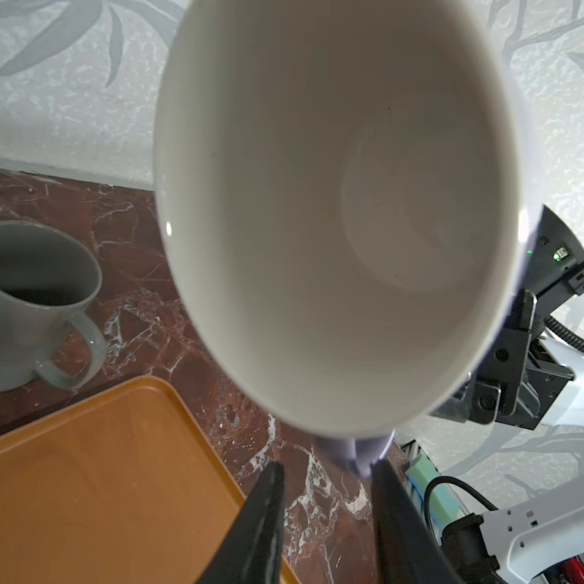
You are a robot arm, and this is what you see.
[request] If the gripper wants to steer clear of the handle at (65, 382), which way should it move laterally?
[reply] right
[request] are your jaws right of the mug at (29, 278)?
[reply] yes
[request] Toward the mug, does the handle need to move up or down in the image?
[reply] up
